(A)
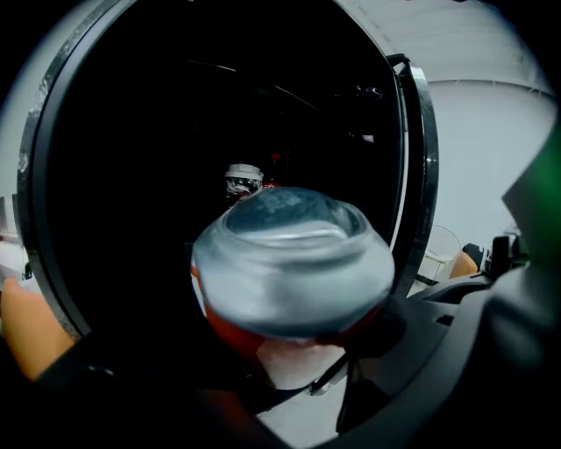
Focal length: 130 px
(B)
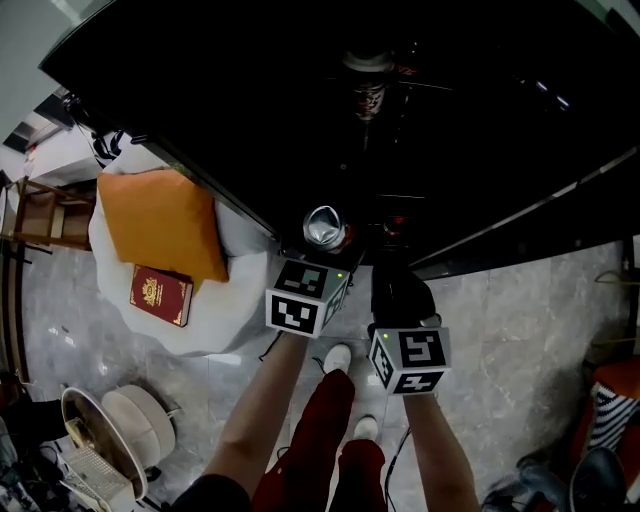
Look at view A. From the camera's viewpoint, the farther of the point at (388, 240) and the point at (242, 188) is the point at (242, 188).
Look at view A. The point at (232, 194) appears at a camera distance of 267mm.
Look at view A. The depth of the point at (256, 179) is 275mm.
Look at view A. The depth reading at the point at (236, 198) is 269mm.
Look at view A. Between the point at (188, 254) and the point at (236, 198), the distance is 184mm.
